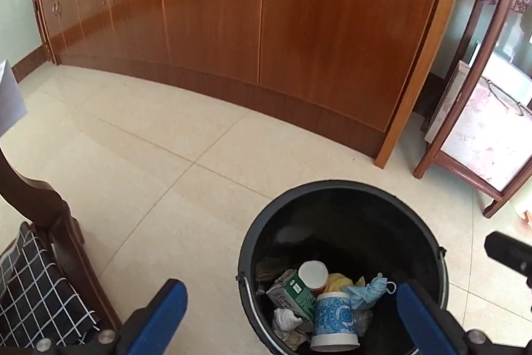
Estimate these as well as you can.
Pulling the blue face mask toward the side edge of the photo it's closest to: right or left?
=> Right.
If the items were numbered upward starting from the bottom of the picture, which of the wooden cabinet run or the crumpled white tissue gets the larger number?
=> The wooden cabinet run.
